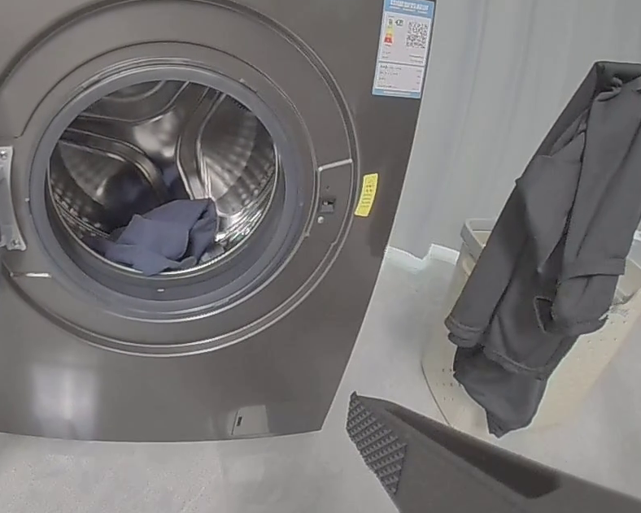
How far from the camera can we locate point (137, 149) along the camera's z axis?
670 mm

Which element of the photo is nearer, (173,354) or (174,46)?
(174,46)

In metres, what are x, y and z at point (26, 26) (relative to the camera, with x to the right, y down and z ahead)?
(-0.261, -0.219, 0.290)

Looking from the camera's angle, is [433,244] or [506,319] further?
[433,244]

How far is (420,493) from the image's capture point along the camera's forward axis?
0.089 meters

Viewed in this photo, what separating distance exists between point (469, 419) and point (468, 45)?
0.919 meters

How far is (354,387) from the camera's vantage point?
0.929 meters

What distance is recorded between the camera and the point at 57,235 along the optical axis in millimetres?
430

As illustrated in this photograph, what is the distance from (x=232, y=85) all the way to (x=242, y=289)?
262mm

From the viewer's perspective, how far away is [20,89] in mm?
327

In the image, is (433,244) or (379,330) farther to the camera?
(433,244)

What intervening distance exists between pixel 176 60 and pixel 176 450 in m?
0.629

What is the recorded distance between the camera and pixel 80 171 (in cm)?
66.3

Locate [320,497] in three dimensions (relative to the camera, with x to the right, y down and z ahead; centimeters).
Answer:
(2.4, 39.8, 68.9)

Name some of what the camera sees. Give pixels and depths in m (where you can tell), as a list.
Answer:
- garment [555, 255]
- basket [474, 236]: 0.812 m

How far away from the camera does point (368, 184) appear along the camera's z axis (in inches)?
20.77

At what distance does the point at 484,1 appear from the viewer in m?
1.063

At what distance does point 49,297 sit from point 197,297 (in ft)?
0.637
